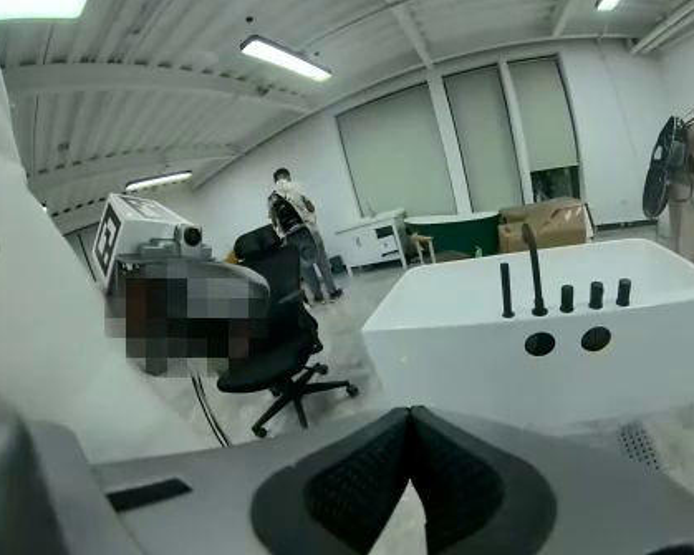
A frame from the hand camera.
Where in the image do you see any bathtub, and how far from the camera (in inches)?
(537, 347), 26.3 inches
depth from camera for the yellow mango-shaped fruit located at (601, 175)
Not in view.
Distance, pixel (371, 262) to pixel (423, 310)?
110.6 inches.
